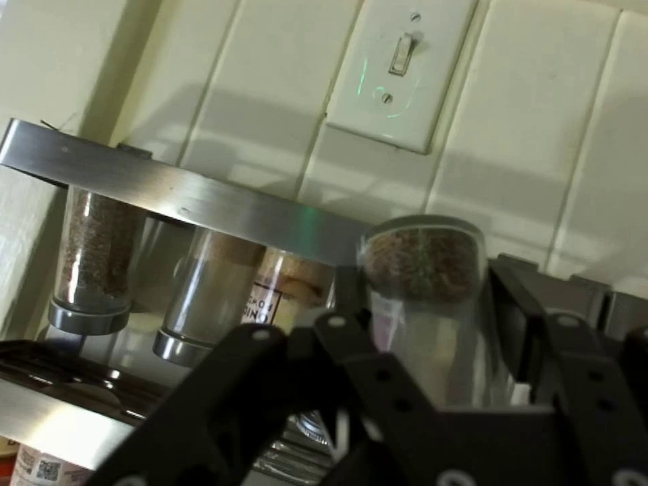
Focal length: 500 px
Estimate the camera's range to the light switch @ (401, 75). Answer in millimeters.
about 324 mm

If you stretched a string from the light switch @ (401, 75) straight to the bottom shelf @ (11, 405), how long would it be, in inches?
about 11.3 in

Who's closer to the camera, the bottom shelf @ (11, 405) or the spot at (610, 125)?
the bottom shelf @ (11, 405)

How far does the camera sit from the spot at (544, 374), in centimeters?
about 11.2 cm

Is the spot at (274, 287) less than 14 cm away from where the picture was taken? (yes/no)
no

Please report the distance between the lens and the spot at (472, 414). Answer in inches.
about 3.7 in

